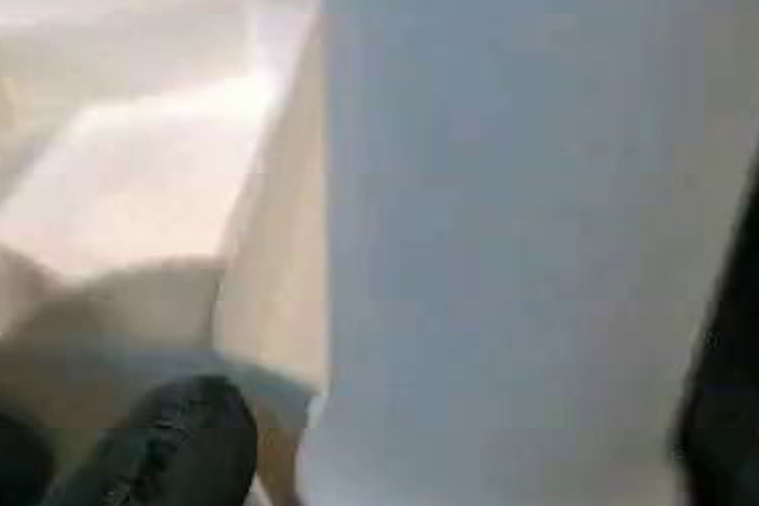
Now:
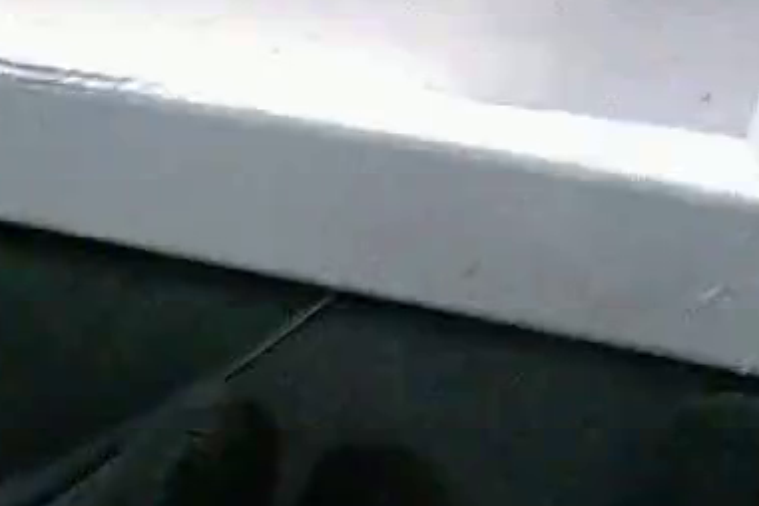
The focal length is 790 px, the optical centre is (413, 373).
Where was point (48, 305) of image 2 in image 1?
out of view
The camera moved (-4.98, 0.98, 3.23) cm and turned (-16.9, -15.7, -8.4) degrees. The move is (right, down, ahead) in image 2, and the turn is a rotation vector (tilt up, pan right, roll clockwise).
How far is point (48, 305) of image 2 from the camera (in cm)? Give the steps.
Same point in image 1: out of view, so can't triangulate
Depth ≈ 12.3 cm
